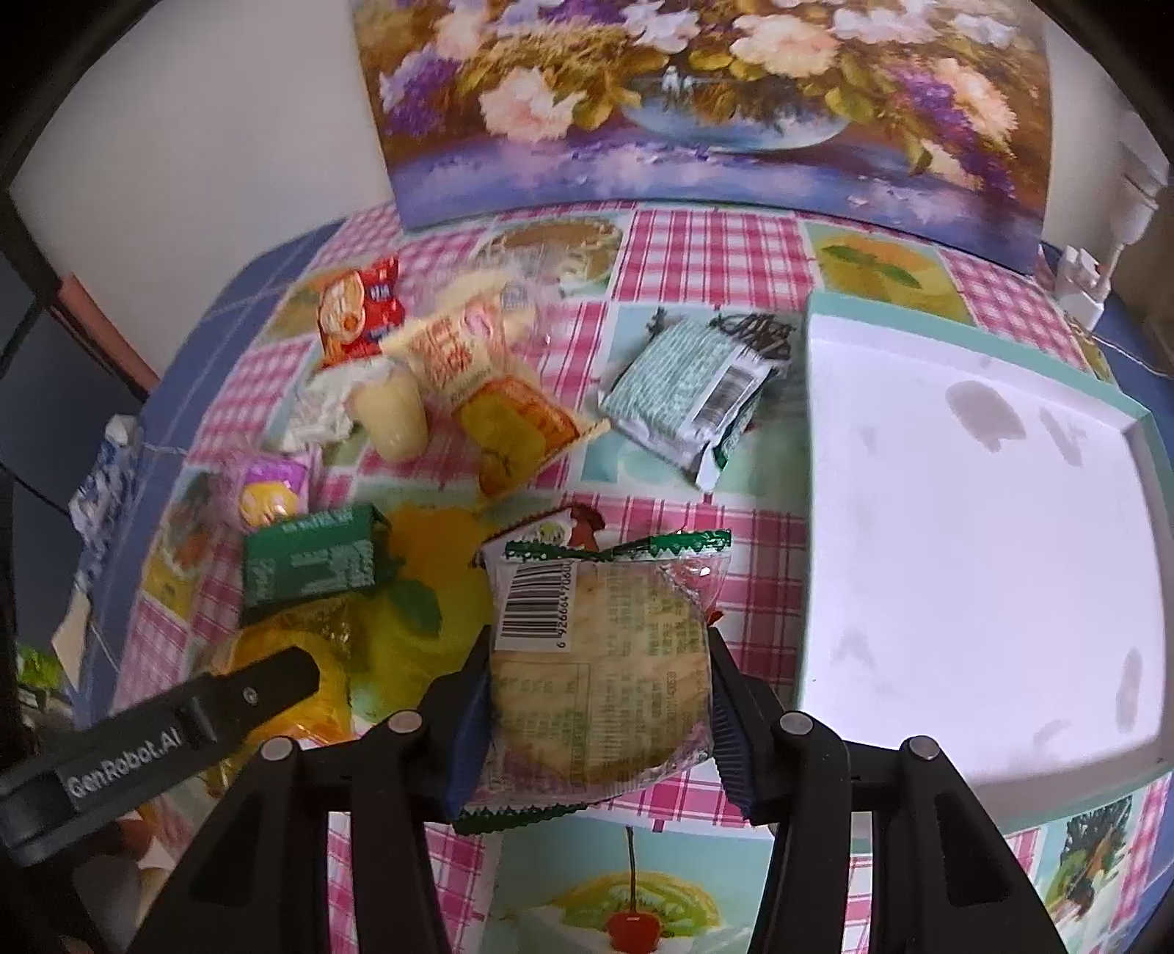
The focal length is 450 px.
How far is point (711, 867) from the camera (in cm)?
12.1
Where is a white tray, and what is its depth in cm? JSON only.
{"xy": [976, 514], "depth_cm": 15.1}
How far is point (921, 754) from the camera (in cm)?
5.8
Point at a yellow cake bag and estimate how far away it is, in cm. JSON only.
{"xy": [491, 389], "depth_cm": 17.0}
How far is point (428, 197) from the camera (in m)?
0.32
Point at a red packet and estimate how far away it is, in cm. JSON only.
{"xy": [359, 308], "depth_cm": 24.6}
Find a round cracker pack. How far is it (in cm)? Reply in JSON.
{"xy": [602, 675], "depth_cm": 9.0}
